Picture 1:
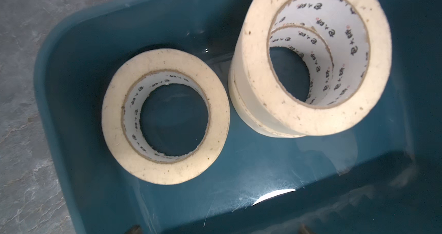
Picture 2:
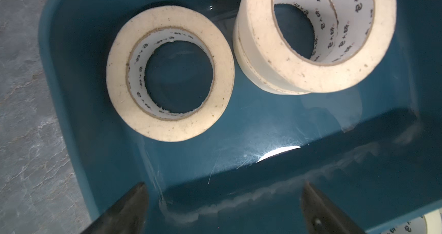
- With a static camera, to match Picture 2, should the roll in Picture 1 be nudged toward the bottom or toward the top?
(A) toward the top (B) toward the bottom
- A
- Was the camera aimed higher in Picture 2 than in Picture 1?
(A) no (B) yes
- A
